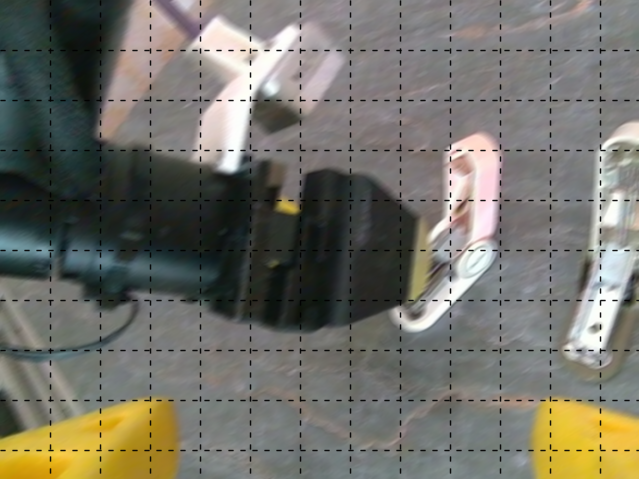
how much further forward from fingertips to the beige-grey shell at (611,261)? 13.2cm
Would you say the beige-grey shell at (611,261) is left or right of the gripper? Right
